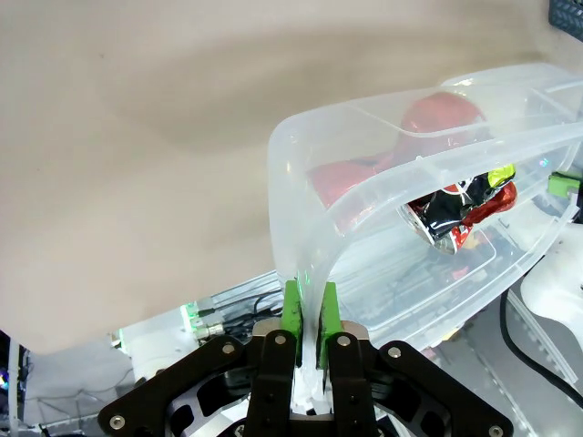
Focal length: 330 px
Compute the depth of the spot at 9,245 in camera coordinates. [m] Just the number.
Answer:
0.262
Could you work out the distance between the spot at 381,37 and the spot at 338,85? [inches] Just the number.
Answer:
2.6
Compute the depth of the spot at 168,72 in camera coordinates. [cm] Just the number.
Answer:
23.5
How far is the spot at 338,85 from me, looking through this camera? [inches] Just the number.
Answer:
12.0
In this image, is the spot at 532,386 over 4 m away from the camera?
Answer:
no
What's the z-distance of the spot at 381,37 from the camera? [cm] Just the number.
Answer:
28.2
